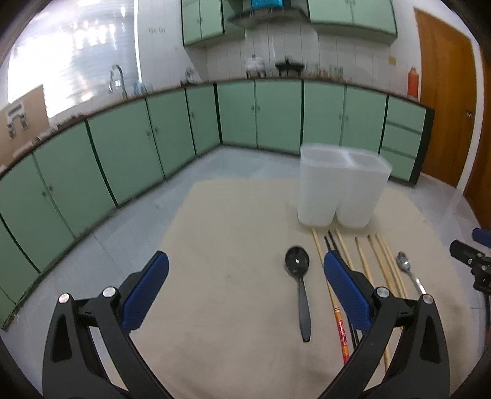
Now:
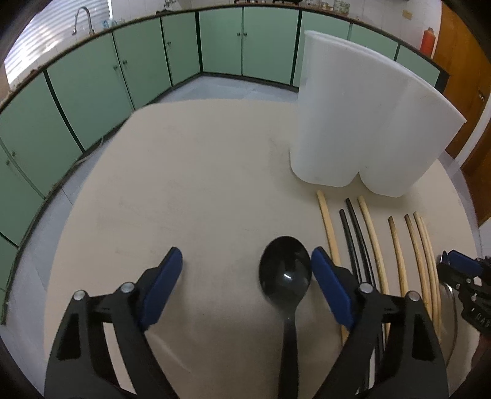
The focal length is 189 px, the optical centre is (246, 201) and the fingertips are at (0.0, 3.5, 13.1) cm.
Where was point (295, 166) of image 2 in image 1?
[299, 217]
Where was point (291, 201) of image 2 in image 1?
[298, 234]
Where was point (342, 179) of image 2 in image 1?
[324, 221]
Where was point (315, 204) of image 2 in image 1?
[311, 234]
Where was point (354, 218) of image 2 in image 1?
[333, 240]
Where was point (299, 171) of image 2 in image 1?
[302, 219]
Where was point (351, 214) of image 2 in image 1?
[331, 238]
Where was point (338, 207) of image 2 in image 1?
[323, 235]
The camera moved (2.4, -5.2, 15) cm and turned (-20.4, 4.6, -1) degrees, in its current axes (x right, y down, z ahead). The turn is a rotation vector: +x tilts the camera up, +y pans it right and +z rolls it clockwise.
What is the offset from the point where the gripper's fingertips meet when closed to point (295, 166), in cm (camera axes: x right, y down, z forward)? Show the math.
Same point in image 1: (299, 217)
Lens distortion: too large to triangulate
Depth by eye ≈ 15.8 cm
Right of the camera ≈ 4.2 cm
Down from the camera ≈ -3.1 cm
From the fingertips = (right, down, depth) - fingertips = (4.2, -3.1, 15.8) - (0.0, 3.5, 13.1) = (4.2, -6.6, 2.7) cm
If I closed now, would that point be between the fingertips? no
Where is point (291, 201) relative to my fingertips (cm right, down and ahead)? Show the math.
Same point in image 1: (298, 234)
Lens distortion: small
Corrected for the turn = (298, 234) rotated by (20.4, -4.6, 1) degrees = (282, 167)
Parallax in y = 167 - 201 = -34 px
Pixels from centre = 167 - 201 = -34 px
Depth = (focal length × move down - pixels from centre × move ahead) / parallax = (189 × (-5.2) - (-34) × 15) / (-34) = (-982.8 - (-510)) / (-34) = -472.8 / (-34) = 13.9 cm
Right of the camera = (x - centre x) × depth / focal length = (291 - 246) × 13.9 / 189 = 3.3 cm
Down from the camera = (y - centre y) × depth / focal length = (201 - 201) × 13.9 / 189 = 0.0 cm
From the fingertips = (right, down, depth) - fingertips = (3.3, 0.0, 13.9) - (0.0, 3.5, 13.1) = (3.3, -3.5, 0.8) cm
If I closed now, would that point be between the fingertips? no
